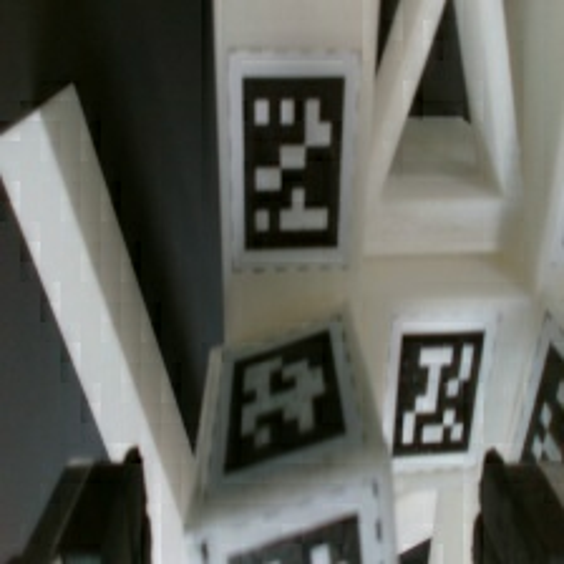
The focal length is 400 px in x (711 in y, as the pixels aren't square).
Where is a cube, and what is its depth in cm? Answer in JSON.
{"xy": [295, 467], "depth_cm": 5.9}
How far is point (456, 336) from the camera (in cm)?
9.0
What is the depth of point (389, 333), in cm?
8.9
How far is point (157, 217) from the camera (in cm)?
18.7
